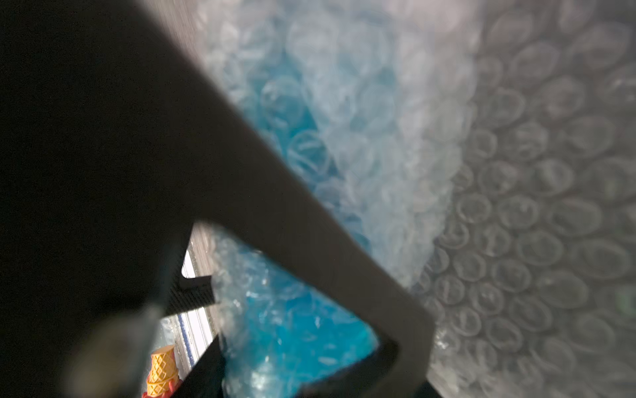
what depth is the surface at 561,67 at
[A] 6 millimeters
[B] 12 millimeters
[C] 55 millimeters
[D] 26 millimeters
C
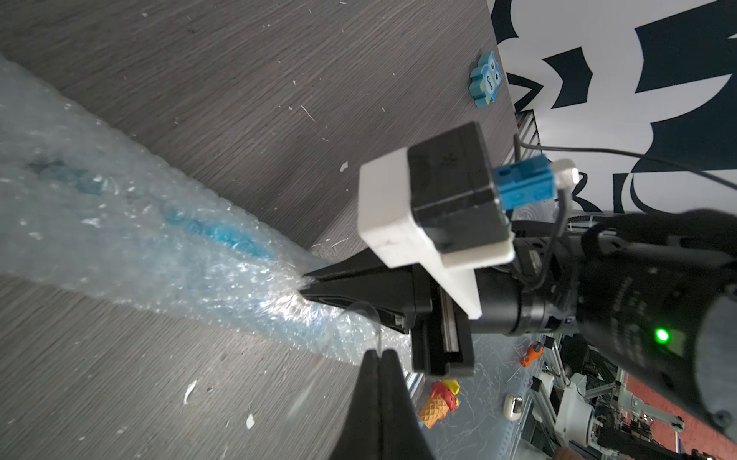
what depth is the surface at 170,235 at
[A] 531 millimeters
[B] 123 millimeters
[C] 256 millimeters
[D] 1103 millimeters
B
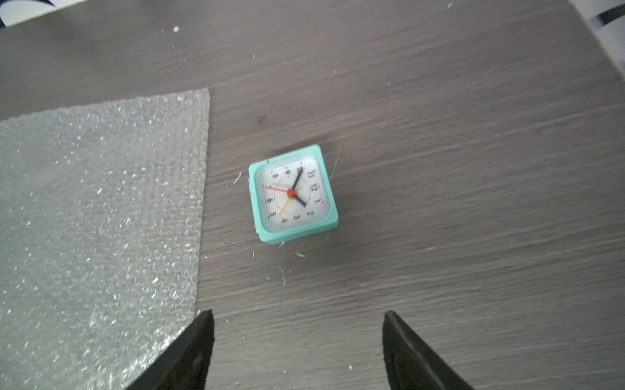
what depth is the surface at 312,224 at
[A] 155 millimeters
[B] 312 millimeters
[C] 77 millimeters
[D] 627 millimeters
A
